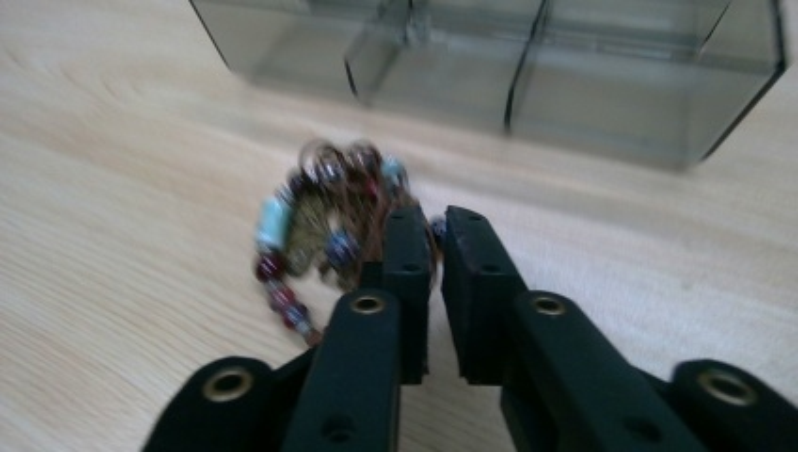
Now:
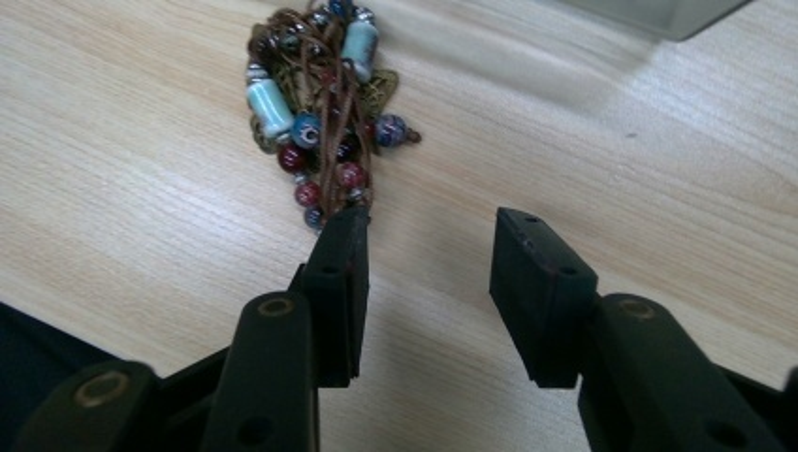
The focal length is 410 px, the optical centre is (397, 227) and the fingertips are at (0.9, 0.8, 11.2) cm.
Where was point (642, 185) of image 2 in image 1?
[721, 289]
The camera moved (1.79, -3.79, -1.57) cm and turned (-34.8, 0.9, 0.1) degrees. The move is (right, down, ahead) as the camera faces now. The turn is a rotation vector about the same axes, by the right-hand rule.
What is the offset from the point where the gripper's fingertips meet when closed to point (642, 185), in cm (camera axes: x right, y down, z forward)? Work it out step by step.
In image 1: (721, 289)
Lens distortion: small
Corrected for the turn = (721, 289) rotated by (34.8, -0.9, -0.1) degrees = (743, 26)
Shift in y = 26 - 185 = -159 px
Pixels from centre = 26 - 227 = -201 px
Depth = (focal length * move down - pixels from centre * move ahead) / shift = (410 * (-3.79) - (-201) * (-1.57)) / (-159) = (-1553.9 - 315.57) / (-159) = -1869.47 / (-159) = 11.8 cm
Right of the camera = (x - centre x) * depth / focal length = (642 - 397) * 11.8 / 410 = 7.1 cm
Down from the camera = (y - centre y) * depth / focal length = (185 - 227) * 11.8 / 410 = -1.2 cm
From the fingertips = (right, down, depth) - fingertips = (7.1, -1.2, 11.8) - (0.9, 0.8, 11.2) = (6.2, -2.0, 0.6) cm
Between the fingers? no
